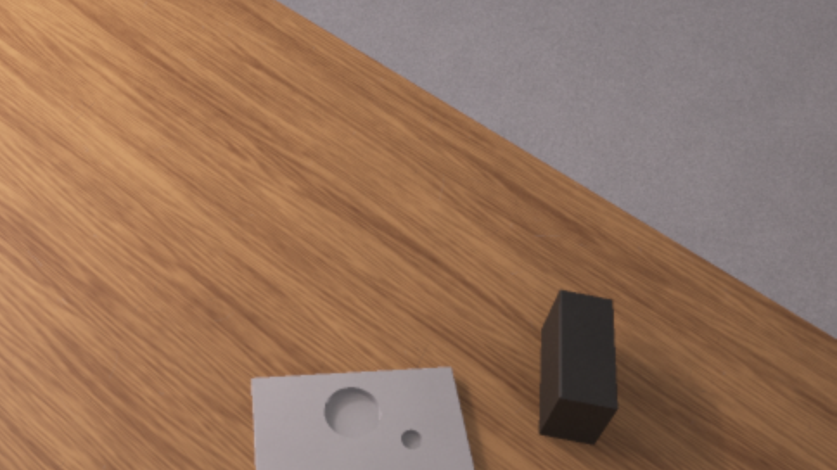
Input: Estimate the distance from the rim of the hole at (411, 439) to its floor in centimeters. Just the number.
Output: 0.5
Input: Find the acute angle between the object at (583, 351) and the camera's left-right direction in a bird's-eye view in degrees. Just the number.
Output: 83
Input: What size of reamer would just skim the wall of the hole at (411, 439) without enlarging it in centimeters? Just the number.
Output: 1.3
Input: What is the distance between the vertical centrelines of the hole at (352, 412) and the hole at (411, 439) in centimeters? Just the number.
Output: 4.1
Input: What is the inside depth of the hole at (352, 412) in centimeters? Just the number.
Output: 0.6
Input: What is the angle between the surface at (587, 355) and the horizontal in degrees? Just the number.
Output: 0
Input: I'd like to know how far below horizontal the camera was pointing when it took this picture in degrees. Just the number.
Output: 48
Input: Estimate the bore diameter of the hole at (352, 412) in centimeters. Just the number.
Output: 3.6
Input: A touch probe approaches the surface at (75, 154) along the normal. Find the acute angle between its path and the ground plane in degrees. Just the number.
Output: 90
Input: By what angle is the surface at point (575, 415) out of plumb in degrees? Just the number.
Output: 0
